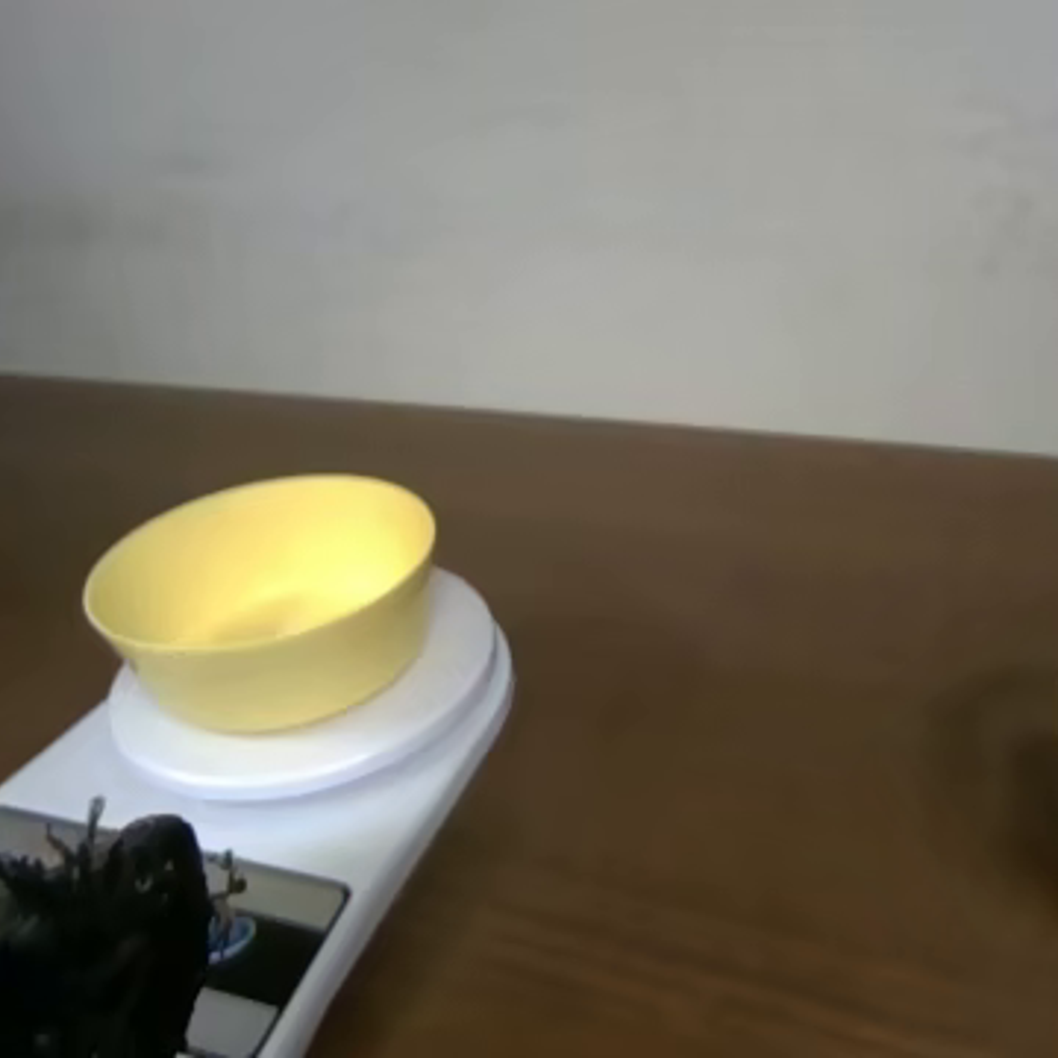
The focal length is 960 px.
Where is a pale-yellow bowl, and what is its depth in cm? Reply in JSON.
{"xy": [254, 598], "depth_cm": 38.9}
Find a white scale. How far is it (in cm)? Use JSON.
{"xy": [327, 797], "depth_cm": 31.8}
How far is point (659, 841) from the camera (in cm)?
32.9
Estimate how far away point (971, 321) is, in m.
0.569
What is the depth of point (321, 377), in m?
0.722
